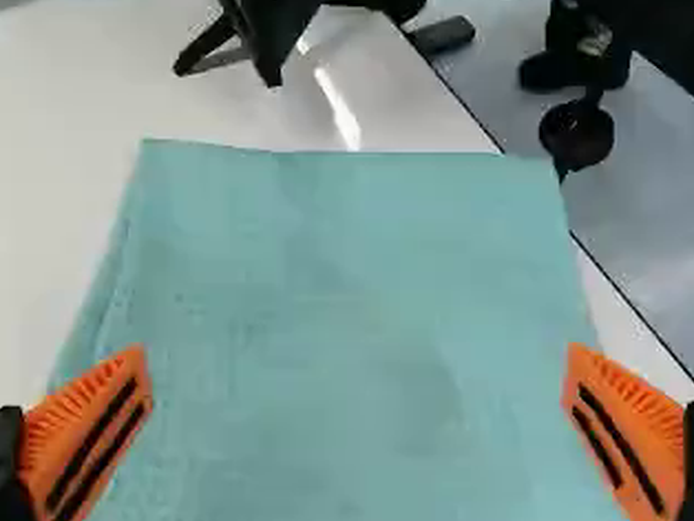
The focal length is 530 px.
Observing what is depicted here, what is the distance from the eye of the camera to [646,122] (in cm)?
130.9

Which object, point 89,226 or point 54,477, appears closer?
point 54,477

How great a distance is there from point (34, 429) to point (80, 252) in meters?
0.181

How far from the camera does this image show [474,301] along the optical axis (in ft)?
0.878

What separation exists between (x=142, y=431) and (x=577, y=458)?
194mm

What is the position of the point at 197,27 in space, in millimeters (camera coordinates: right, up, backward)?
(-108, 170, -375)

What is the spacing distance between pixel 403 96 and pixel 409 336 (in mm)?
165

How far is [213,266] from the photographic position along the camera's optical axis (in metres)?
0.279

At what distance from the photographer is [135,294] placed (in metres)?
0.275

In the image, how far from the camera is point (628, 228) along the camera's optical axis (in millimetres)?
1188

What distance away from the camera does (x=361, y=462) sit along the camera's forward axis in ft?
0.765

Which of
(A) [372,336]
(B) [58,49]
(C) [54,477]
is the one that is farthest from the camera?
(B) [58,49]

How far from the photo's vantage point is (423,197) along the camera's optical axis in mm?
296

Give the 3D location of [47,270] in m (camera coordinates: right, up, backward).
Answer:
(-0.162, -0.005, -0.286)

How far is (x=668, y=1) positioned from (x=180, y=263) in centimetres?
33.2

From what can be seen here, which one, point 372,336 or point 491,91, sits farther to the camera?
point 491,91

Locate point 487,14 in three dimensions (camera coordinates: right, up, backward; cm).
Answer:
(41.4, 72.9, -152.2)

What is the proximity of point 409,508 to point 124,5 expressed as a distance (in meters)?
0.390

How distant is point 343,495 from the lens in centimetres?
22.7

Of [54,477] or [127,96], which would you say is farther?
[127,96]

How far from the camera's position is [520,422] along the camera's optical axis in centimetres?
24.0

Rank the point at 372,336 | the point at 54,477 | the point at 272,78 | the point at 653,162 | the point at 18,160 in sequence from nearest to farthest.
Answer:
the point at 54,477 → the point at 372,336 → the point at 272,78 → the point at 18,160 → the point at 653,162

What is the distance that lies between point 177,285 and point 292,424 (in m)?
0.094
